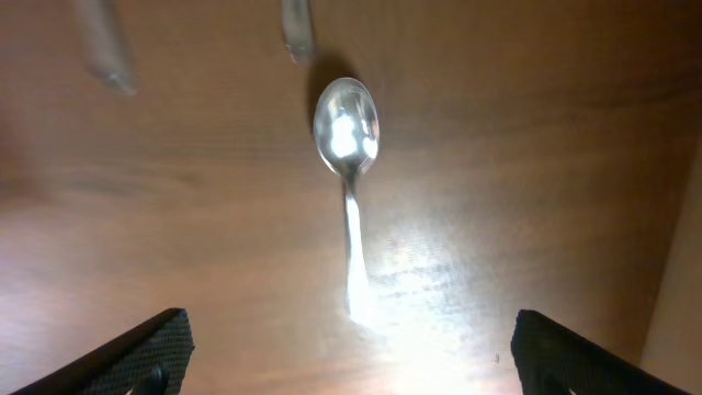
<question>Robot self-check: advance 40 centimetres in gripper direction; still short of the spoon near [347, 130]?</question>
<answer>Nope</answer>
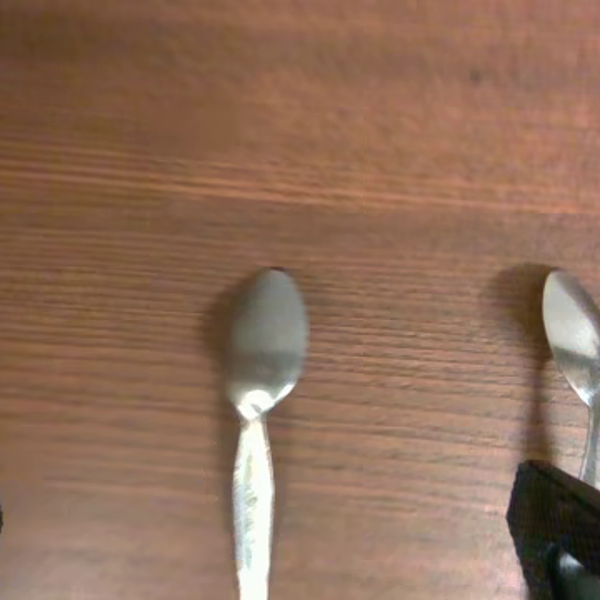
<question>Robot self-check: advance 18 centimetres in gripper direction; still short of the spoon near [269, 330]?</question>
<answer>Nope</answer>
